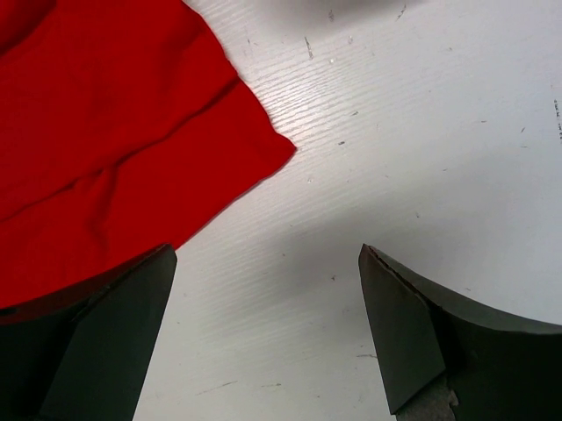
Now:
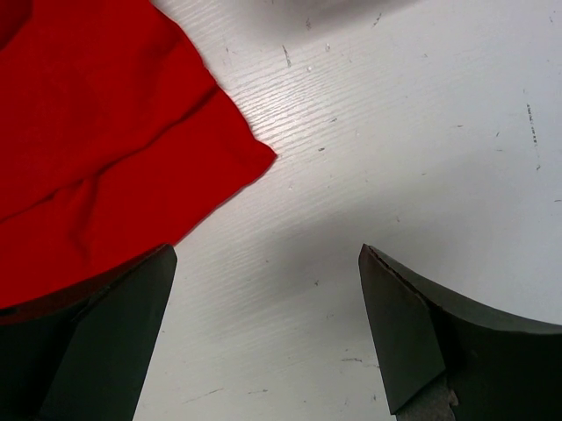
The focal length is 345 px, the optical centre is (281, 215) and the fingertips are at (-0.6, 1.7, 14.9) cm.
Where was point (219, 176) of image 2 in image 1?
[237, 168]
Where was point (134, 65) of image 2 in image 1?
[156, 56]
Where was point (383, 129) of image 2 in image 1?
[404, 123]
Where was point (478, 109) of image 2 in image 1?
[503, 104]
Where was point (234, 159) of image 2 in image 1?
[253, 151]
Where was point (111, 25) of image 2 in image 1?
[133, 16]
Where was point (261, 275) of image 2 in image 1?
[277, 269]
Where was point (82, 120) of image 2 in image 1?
[103, 110]
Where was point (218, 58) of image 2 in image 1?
[239, 49]
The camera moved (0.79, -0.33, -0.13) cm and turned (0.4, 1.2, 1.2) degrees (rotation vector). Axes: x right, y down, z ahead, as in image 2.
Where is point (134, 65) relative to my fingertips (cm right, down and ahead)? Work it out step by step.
Same point in image 1: (156, 56)
Lens distortion: small
With the camera's turn undone = (156, 56) rotated by (-0.4, -1.2, -1.2) degrees = (145, 60)
Disparity in x = 145 - 134 = 11 px
Pixels from centre = 145 - 281 = -136 px
Depth = (focal length * move right - pixels from centre * move ahead) / disparity = (345 * 0.79 - (-136) * (-0.13)) / 11 = (272.55 - 17.68) / 11 = 254.87 / 11 = 23.2 cm
Right of the camera ≈ -10.0 cm
Down from the camera ≈ -10.3 cm
From the fingertips = (right, down, depth) - fingertips = (-10.0, -10.3, 23.2) - (-0.6, 1.7, 14.9) = (-9.4, -12.0, 8.3) cm
Is that point where the fingertips would close? no
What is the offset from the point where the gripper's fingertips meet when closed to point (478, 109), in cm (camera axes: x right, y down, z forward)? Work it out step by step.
Same point in image 1: (503, 104)
Lens distortion: small, but the parallax is too slight for a reliable depth
Depth ≈ 23.1 cm
Right of the camera ≈ 13.4 cm
Down from the camera ≈ -7.2 cm
From the fingertips = (right, down, depth) - fingertips = (13.4, -7.2, 23.1) - (-0.6, 1.7, 14.9) = (14.0, -8.9, 8.2) cm
Is that point where the fingertips would close? no
